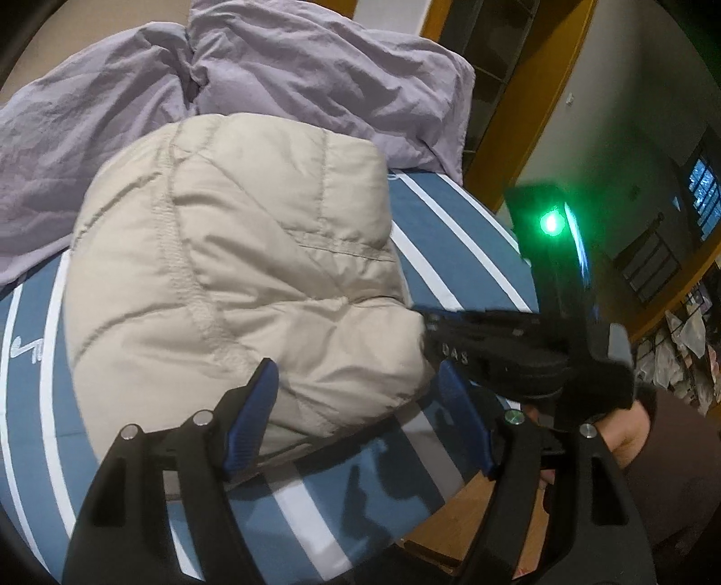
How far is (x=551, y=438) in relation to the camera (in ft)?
0.217

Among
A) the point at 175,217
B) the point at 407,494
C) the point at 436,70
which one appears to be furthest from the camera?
the point at 436,70

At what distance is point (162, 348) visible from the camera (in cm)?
9.3

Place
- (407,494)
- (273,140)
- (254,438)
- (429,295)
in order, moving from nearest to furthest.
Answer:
(254,438) → (273,140) → (407,494) → (429,295)

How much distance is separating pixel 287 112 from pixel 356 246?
318mm

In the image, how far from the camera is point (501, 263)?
41.6 centimetres

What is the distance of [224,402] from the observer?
0.257 ft

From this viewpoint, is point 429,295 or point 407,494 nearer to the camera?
point 407,494

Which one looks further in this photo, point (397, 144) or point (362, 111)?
point (397, 144)

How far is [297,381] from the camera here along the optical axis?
0.120 metres

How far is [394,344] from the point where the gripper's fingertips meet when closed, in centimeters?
2.5

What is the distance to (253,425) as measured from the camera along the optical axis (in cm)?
8.0

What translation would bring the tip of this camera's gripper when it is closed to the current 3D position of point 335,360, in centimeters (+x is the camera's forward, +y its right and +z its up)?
(0.1, -1.1, 0.2)

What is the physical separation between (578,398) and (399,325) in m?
0.102

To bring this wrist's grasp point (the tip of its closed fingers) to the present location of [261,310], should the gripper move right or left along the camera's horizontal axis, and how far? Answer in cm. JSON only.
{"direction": "left", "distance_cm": 4.4}

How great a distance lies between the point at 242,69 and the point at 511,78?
139.2 cm

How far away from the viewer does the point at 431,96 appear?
433 millimetres

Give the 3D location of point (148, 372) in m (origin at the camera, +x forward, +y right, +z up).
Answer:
(0.087, -0.087, -0.033)

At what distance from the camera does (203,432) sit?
6.2cm

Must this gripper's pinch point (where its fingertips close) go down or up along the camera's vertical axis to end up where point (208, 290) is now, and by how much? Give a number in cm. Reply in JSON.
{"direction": "up", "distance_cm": 3.6}

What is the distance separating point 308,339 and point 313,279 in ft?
0.103

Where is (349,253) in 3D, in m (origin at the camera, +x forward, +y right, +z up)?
(0.157, -0.005, 0.022)

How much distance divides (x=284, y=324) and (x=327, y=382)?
1.33 inches

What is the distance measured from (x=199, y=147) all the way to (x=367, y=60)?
410mm

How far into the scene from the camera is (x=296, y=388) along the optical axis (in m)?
0.119

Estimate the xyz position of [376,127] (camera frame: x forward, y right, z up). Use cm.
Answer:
(45.2, 3.4, 31.0)
